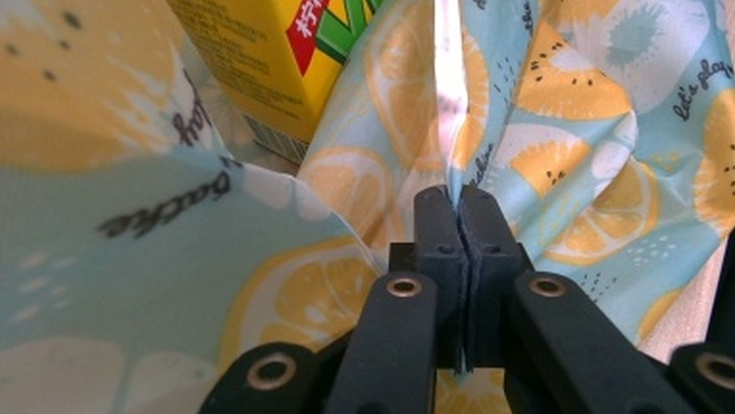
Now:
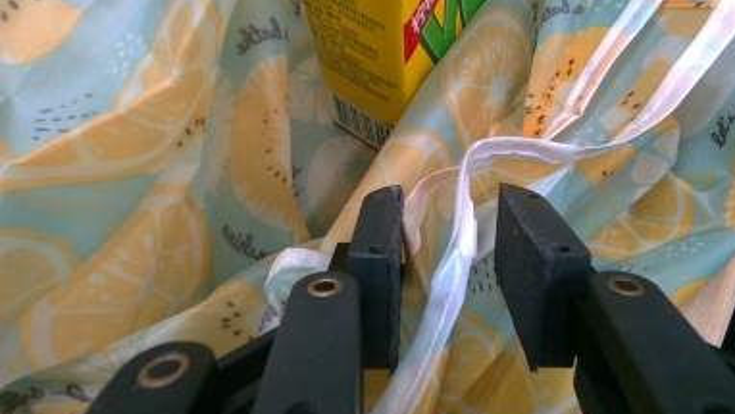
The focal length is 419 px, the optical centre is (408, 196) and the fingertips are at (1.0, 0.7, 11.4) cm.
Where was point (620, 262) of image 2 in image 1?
[586, 268]
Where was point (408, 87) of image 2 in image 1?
[314, 100]
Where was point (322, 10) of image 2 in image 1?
[194, 20]
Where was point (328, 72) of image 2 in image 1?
[228, 89]
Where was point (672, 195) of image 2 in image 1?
[635, 182]
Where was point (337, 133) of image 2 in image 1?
[261, 153]
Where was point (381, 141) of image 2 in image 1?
[302, 160]
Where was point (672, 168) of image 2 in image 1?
[633, 152]
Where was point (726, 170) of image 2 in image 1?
[693, 147]
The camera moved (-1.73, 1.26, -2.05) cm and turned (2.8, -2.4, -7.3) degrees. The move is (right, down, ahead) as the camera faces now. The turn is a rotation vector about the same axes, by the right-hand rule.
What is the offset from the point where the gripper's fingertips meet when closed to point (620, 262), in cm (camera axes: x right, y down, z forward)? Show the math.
Same point in image 1: (586, 268)
Lens distortion: small
With the camera's turn undone = (586, 268) rotated by (-2.8, 2.4, 7.3) degrees = (597, 315)
Parallax in y = 315 - 262 = 53 px
Pixels from centre = 315 - 196 = 119 px
Depth = (focal length · move down - pixels from centre · move ahead) / parallax = (419 · 1.26 - 119 · (-2.05)) / 53 = (527.94 - (-243.95)) / 53 = 771.89 / 53 = 14.6 cm
Right of the camera = (x - centre x) · depth / focal length = (620 - 408) · 14.6 / 419 = 7.4 cm
Down from the camera = (y - centre y) · depth / focal length = (262 - 196) · 14.6 / 419 = 2.3 cm
From the fingertips = (right, down, depth) - fingertips = (7.4, 2.3, 14.6) - (1.0, 0.7, 11.4) = (6.4, 1.6, 3.2) cm
Between the fingers? no
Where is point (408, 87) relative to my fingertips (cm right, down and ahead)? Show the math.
Same point in image 1: (314, 100)
Lens distortion: small
With the camera's turn undone = (314, 100) rotated by (-2.8, 2.4, 7.3) degrees = (344, 112)
Parallax in x = 344 - 408 = -64 px
Pixels from centre = 344 - 408 = -64 px
Depth = (focal length · move right - pixels from centre · move ahead) / parallax = (419 · (-1.73) - (-64) · (-2.05)) / (-64) = (-724.87 - 131.2) / (-64) = -856.07 / (-64) = 13.4 cm
Right of the camera = (x - centre x) · depth / focal length = (408 - 408) · 13.4 / 419 = 0.0 cm
Down from the camera = (y - centre y) · depth / focal length = (87 - 196) · 13.4 / 419 = -3.5 cm
From the fingertips = (right, down, depth) - fingertips = (0.0, -3.5, 13.4) - (1.0, 0.7, 11.4) = (-1.0, -4.2, 2.0) cm
Between the fingers? no
